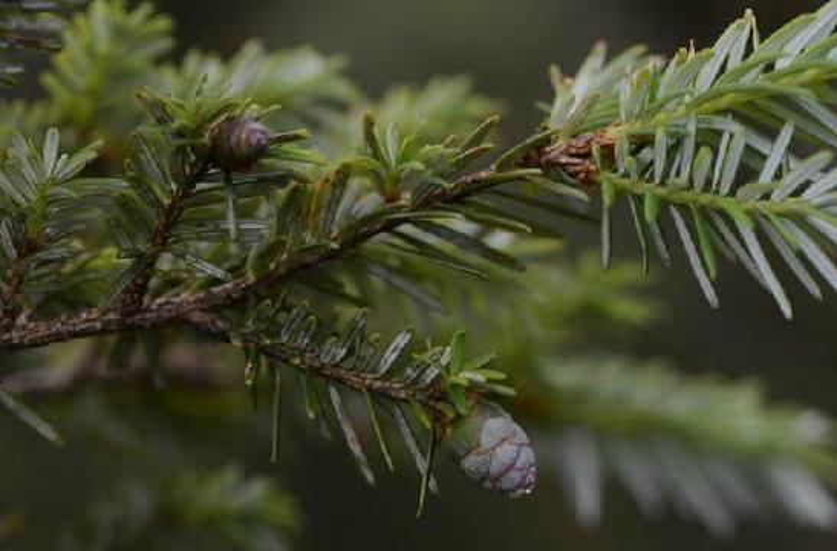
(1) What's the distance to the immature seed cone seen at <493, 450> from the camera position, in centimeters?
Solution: 29cm
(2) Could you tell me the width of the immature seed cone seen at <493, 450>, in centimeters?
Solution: 1cm
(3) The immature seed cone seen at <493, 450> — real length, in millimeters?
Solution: 15mm
